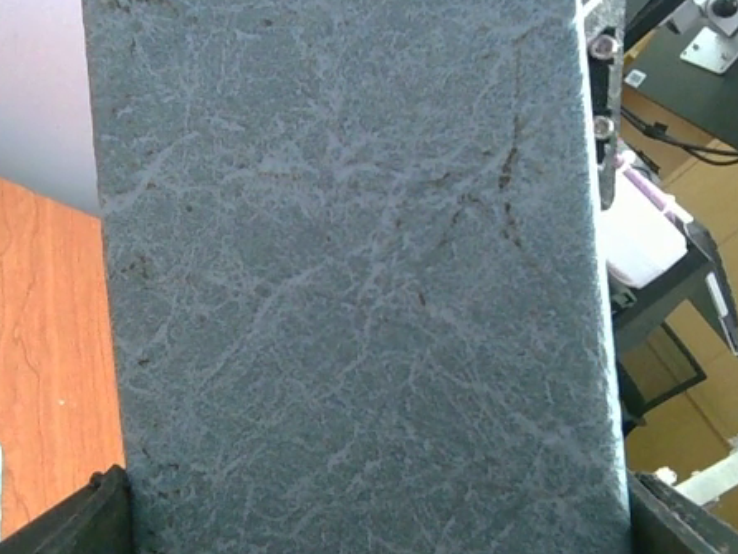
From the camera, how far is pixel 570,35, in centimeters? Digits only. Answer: 7.8
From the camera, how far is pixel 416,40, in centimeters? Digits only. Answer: 7.9
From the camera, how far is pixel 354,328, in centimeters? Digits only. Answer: 8.1
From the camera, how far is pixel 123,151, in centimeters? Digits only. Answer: 8.4
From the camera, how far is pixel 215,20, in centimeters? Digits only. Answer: 8.1
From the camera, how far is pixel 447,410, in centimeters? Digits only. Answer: 8.0
